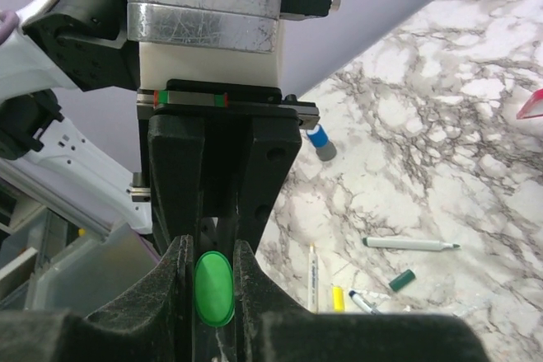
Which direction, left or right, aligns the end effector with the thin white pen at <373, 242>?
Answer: right
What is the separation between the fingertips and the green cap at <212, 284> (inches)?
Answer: 1.0 in
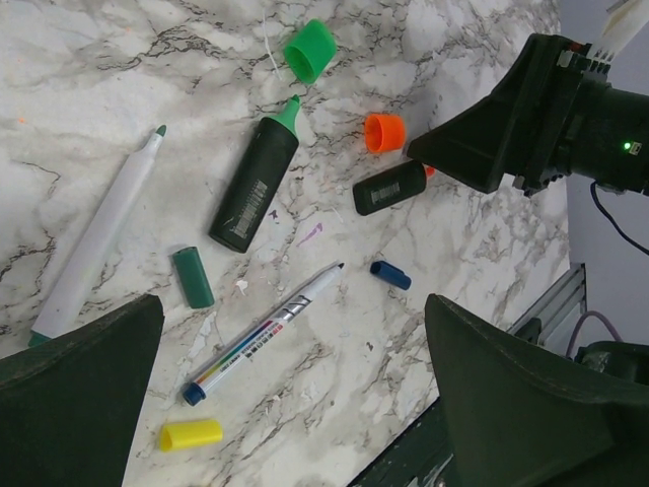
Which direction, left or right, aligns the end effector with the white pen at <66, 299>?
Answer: left
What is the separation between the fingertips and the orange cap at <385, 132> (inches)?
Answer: 8.0 in
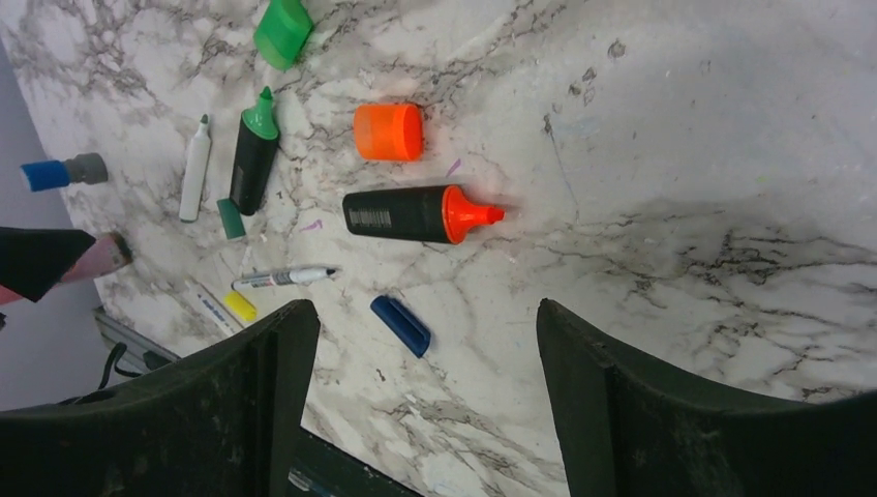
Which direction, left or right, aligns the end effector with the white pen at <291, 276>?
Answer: left
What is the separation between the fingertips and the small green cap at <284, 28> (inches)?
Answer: 6.7 in
